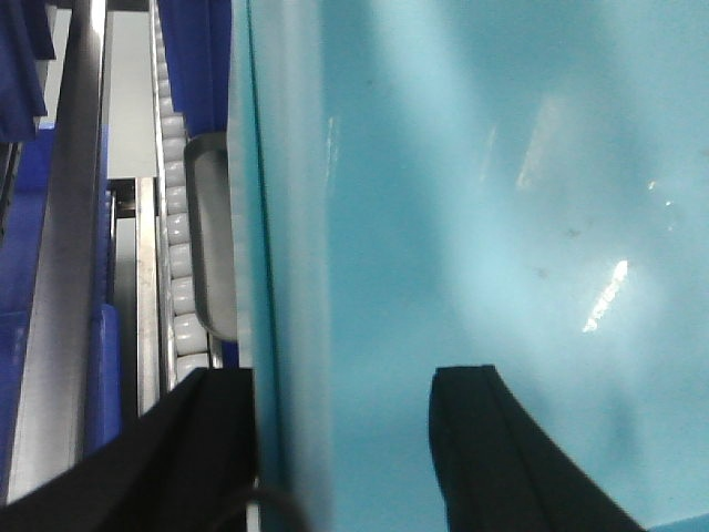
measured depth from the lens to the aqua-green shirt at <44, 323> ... Aqua-green shirt not found.
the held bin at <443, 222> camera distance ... 0.215m.
